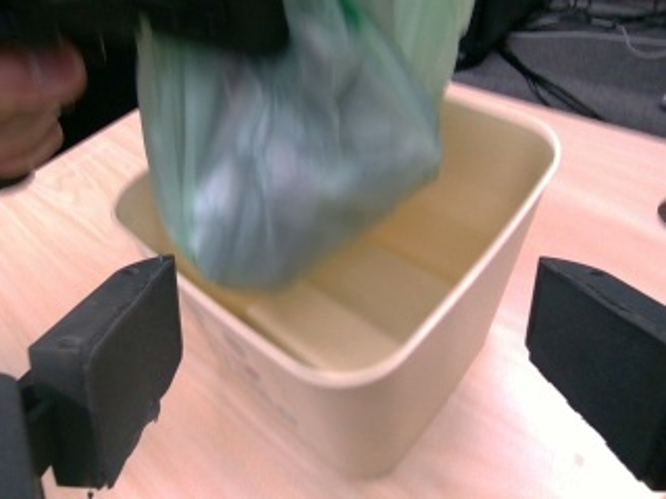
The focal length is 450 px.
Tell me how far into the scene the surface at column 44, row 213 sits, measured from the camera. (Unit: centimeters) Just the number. 43.1
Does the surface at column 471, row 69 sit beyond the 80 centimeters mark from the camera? yes
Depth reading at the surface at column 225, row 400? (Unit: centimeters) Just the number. 28.7
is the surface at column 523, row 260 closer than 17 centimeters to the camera no
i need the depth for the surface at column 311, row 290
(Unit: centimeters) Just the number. 33.4
